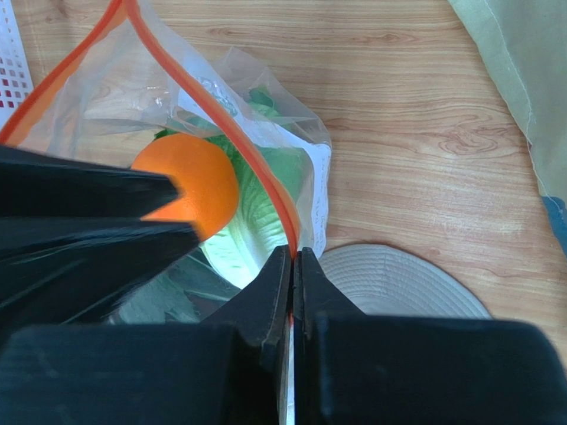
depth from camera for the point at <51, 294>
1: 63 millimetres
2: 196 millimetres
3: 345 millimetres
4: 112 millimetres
4

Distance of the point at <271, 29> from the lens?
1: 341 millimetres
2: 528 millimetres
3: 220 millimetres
1

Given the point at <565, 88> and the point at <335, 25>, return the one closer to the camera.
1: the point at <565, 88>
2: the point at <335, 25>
1

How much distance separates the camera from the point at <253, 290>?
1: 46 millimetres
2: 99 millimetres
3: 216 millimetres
2

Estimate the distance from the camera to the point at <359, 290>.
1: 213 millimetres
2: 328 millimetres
2

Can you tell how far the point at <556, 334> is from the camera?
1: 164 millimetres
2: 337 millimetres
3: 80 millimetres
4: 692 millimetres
2

